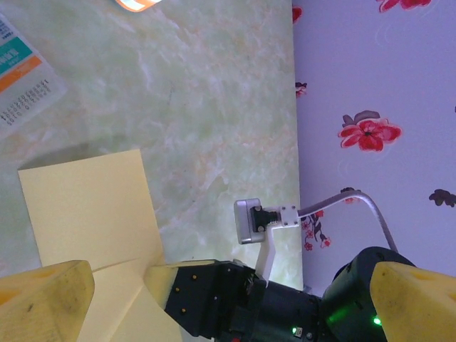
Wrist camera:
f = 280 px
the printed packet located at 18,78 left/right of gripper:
left
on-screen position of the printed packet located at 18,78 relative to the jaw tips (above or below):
above
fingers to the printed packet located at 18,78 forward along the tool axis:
6 in
